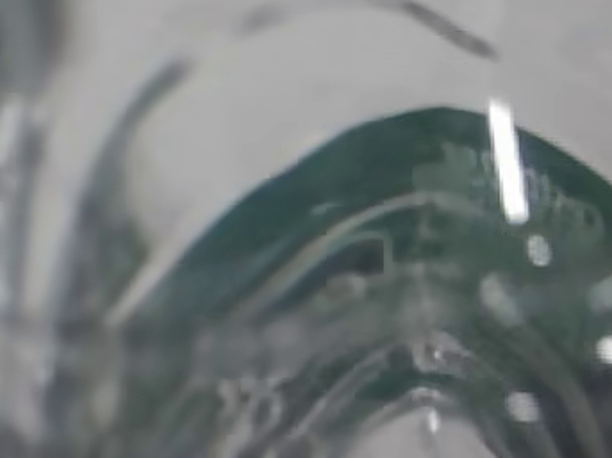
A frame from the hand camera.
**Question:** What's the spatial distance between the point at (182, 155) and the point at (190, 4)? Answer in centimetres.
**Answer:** 6.1

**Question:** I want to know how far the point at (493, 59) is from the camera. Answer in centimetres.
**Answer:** 31.6

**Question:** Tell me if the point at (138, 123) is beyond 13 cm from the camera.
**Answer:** Yes

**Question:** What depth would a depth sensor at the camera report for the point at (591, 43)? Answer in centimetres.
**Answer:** 32.3

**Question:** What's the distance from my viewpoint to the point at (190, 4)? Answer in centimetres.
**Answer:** 31.7

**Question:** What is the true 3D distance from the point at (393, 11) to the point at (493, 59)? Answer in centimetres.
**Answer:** 4.1

